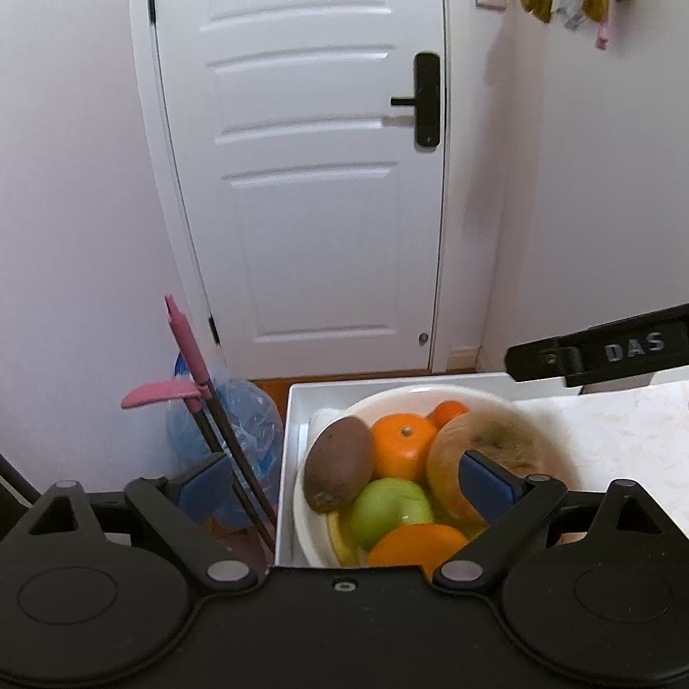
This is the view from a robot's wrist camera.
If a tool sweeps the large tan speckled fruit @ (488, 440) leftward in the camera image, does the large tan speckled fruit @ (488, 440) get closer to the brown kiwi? Yes
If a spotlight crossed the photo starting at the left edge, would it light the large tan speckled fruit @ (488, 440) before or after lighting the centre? After
